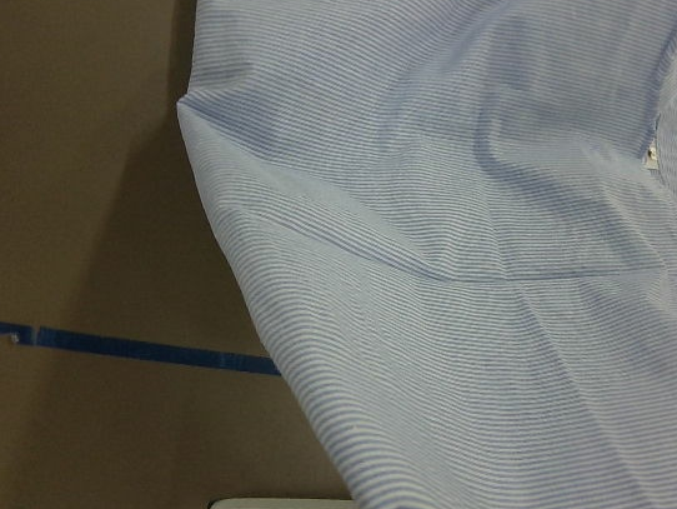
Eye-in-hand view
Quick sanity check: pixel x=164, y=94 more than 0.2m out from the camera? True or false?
True

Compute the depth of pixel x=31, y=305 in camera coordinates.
0.298m

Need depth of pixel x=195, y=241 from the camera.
0.320m

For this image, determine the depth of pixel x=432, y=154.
0.335m

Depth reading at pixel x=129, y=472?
0.319m

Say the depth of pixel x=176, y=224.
0.316m

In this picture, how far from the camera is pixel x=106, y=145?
0.304m

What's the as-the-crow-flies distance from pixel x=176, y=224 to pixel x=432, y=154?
0.149m

